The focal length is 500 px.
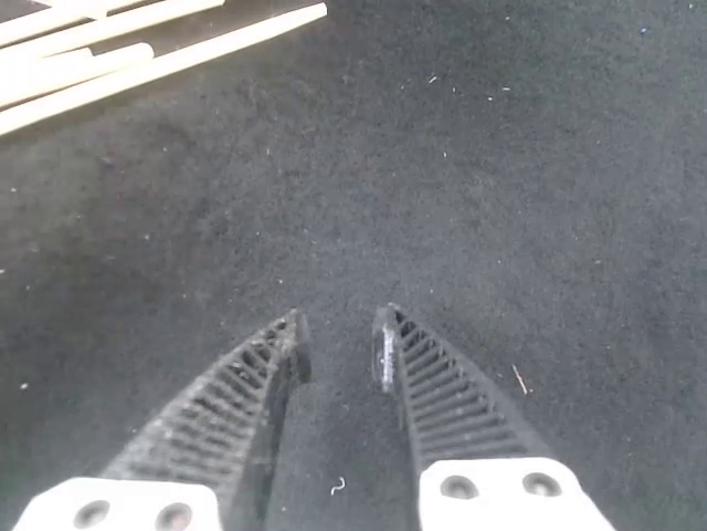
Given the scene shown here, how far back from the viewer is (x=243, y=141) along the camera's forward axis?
0.536 ft

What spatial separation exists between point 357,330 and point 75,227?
9.0cm

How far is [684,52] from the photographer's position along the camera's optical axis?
192 mm

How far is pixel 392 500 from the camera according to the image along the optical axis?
14.2cm

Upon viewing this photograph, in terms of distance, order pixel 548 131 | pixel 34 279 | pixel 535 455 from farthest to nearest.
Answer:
1. pixel 548 131
2. pixel 34 279
3. pixel 535 455

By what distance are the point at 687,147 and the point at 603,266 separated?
0.059 m

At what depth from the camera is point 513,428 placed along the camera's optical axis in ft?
0.311

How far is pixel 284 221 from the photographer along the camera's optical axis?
15.8cm

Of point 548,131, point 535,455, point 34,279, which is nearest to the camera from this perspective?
point 535,455

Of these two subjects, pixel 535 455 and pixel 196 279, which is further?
pixel 196 279

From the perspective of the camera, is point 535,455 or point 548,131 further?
point 548,131

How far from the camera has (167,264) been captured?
15.1 centimetres

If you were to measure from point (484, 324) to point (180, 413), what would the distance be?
0.100 metres

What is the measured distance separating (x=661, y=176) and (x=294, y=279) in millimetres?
133

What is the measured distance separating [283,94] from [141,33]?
0.051 meters

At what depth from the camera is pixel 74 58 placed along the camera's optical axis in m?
0.163

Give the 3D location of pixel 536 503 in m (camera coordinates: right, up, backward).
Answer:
(0.029, -0.038, -0.078)

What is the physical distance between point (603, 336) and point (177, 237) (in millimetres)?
137

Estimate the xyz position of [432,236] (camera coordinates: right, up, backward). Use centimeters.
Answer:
(2.8, 0.7, -16.3)

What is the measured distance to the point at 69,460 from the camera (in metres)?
0.136

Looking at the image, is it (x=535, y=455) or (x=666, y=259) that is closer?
(x=535, y=455)

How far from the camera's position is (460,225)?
16.4 centimetres

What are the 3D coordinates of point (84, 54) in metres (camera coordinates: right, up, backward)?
(-0.085, 0.066, -0.164)
